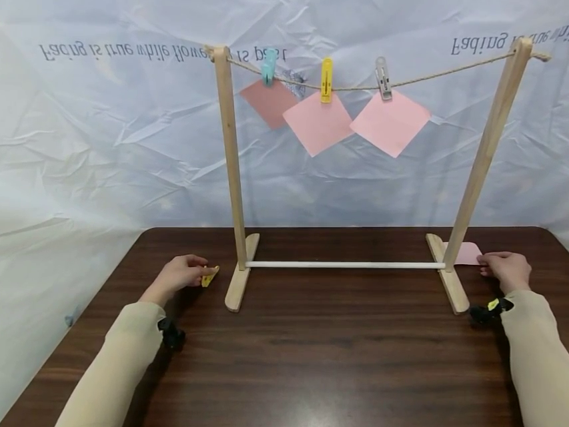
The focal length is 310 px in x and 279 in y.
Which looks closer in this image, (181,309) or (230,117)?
(230,117)

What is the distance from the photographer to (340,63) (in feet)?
1.437

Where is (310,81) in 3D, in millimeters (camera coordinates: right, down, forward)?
(39, -220, 461)

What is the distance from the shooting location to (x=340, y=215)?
28.28 inches

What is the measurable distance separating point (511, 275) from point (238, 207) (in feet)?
1.614

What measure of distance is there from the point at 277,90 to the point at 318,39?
0.099 metres

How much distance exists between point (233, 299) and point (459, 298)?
42.2 centimetres

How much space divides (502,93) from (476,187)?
0.497ft

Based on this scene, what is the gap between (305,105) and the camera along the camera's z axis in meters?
0.403

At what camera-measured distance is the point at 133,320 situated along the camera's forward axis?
0.466m

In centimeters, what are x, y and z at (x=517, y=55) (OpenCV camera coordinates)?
(26.3, -19.9, 32.2)

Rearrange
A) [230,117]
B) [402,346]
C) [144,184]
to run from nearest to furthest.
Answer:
1. [230,117]
2. [402,346]
3. [144,184]

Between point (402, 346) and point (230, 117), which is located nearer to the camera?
point (230, 117)

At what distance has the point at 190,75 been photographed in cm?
50.0

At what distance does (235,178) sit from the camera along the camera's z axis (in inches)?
20.19

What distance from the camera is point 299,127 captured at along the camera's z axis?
1.360 feet

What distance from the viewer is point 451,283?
0.567 metres

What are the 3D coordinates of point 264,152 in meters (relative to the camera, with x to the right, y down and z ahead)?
(-0.037, -0.128, 0.586)

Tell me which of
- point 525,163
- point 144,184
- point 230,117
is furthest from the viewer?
point 144,184

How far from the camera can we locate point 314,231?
764 millimetres

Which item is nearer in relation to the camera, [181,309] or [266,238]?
[181,309]

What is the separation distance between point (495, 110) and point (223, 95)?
0.353 meters

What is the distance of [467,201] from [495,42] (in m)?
0.254
